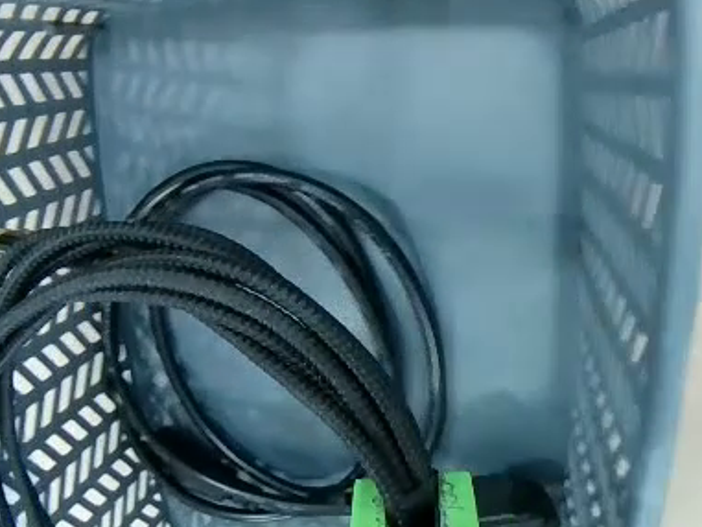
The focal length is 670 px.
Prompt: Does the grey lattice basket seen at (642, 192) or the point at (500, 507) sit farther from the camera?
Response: the point at (500, 507)

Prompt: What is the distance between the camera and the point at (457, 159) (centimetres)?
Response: 24.7cm

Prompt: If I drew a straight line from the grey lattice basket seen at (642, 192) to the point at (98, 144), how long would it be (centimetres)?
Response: 22.4cm

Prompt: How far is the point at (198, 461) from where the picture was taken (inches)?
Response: 11.6in

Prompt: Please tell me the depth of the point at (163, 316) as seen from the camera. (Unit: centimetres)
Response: 29.5cm

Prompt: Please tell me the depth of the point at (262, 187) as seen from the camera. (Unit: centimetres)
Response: 25.8cm

